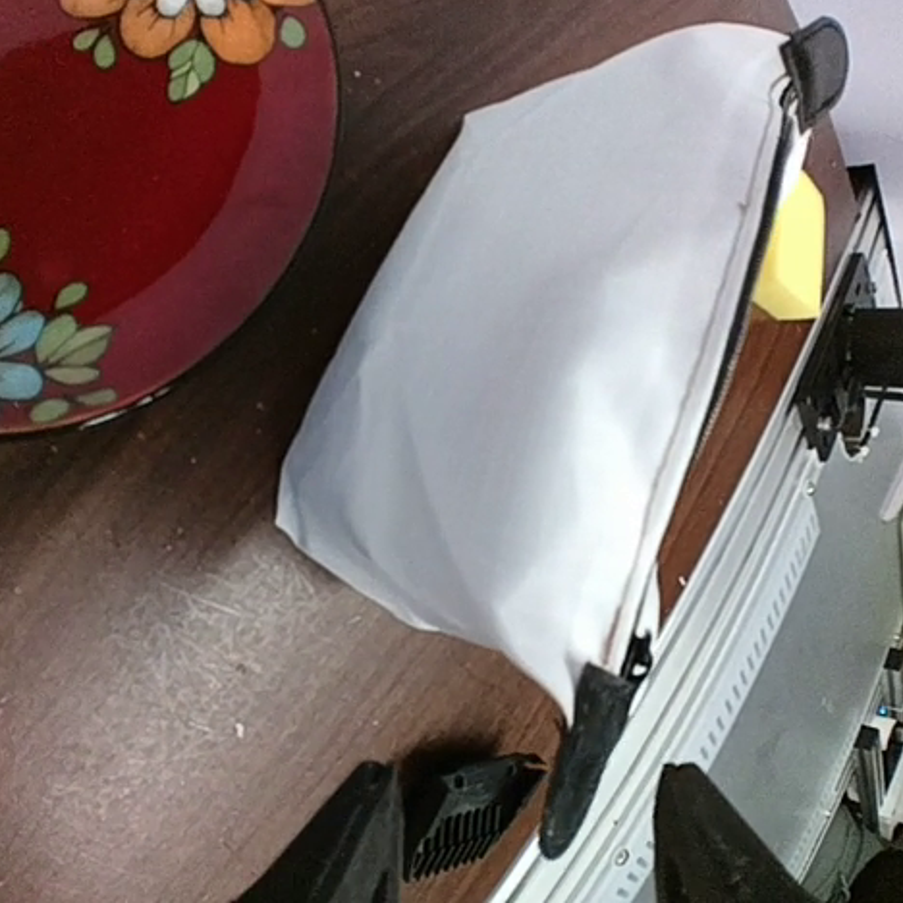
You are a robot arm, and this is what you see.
A puck slides from the red flowered plate near (x=112, y=141) horizontally toward the left border of the image. Will it go over the image's central vertical line?
=> no
If the white zip pouch were nudged slightly to the left from the camera's view, would the white zip pouch and the yellow sponge end up further apart or closer together?
=> further apart
Poking the white zip pouch so it drifts away from the yellow sponge: right or left side, as the camera sees it?
=> right
Would the yellow sponge need a longer hook than the white zip pouch to pull it in to the camera?
=> yes
Is the sign of range_to(the white zip pouch) minus range_to(the yellow sponge) positive or negative?
=> negative
Want the red flowered plate near (x=112, y=141) farther from the image centre? Push it from which side, left or right?
=> right
